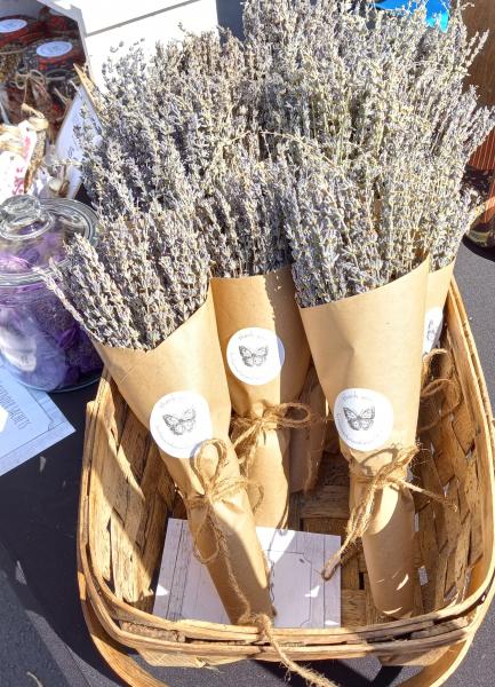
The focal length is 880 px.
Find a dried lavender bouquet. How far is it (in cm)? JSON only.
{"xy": [364, 352], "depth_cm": 59.6}
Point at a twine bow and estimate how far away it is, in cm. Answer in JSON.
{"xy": [372, 495], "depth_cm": 61.7}
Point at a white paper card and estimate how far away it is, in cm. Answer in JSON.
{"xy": [285, 578], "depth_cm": 69.2}
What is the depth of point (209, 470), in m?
0.637
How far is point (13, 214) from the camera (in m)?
0.722
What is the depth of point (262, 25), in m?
0.742
